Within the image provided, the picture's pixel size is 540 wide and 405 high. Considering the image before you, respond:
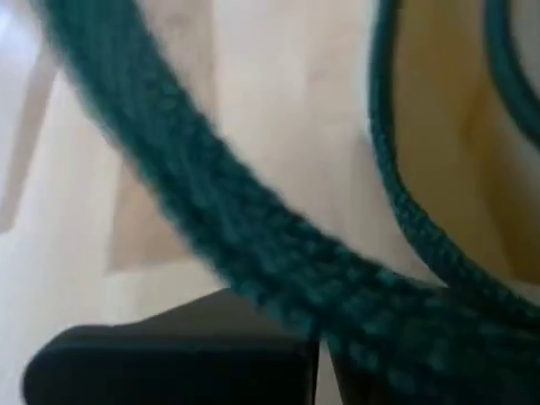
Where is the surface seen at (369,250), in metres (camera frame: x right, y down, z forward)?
(0.035, 0.017, 0.127)

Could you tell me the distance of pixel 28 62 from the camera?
0.22m

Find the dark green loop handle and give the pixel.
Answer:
(206,225)

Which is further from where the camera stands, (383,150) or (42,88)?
(42,88)

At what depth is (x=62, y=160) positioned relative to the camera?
17.2 centimetres

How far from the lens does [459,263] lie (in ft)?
0.39

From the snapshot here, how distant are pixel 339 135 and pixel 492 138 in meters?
0.06

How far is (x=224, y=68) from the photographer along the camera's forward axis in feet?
0.62

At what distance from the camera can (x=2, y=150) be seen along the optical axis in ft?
0.59

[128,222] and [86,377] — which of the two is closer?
[86,377]

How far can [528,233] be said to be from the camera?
0.12 m

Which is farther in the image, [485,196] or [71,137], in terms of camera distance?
[71,137]

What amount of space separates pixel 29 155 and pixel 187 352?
179mm

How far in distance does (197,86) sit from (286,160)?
67 millimetres

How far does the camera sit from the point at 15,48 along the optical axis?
0.736ft

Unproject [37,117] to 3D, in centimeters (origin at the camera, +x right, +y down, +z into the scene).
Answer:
(-11.8, -4.3, 18.9)

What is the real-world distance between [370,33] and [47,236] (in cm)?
17.8

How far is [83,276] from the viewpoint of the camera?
13.9cm
